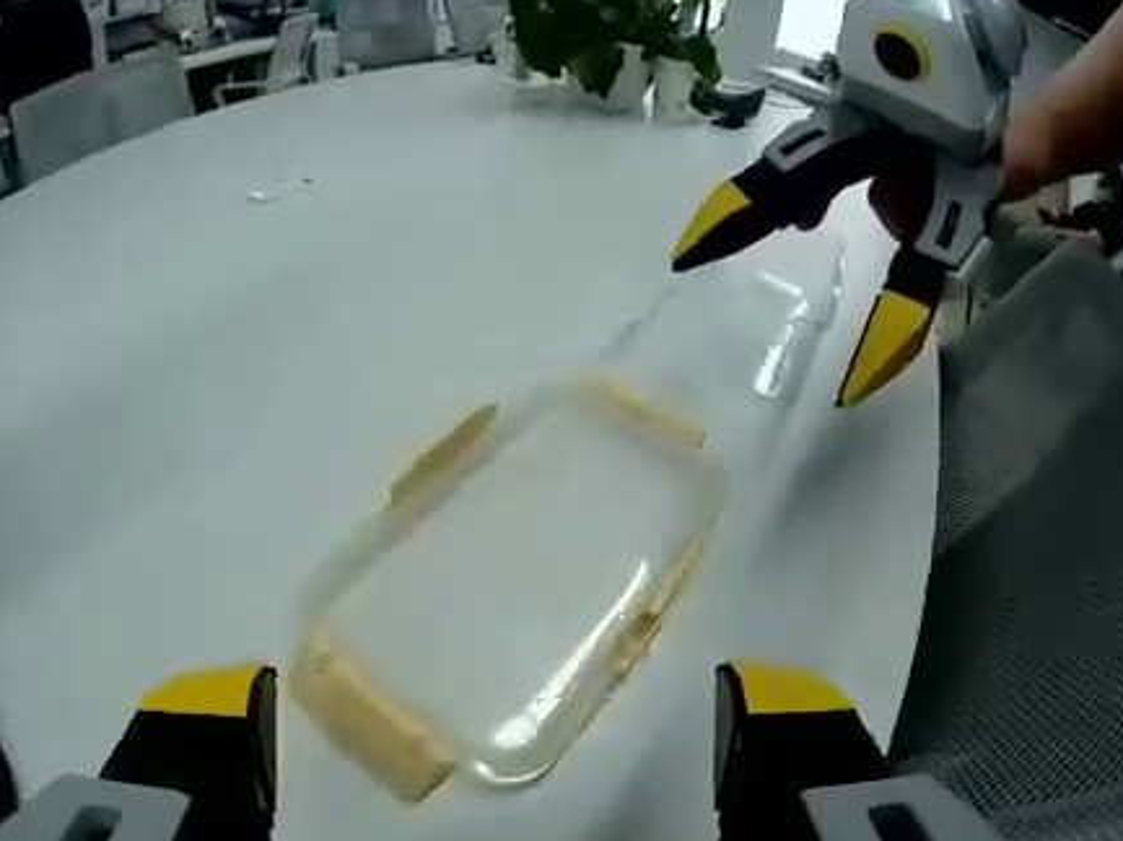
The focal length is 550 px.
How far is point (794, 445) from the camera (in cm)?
26.4
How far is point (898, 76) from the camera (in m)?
0.16
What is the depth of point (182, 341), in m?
0.29
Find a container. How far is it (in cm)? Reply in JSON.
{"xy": [475, 621], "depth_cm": 18.6}
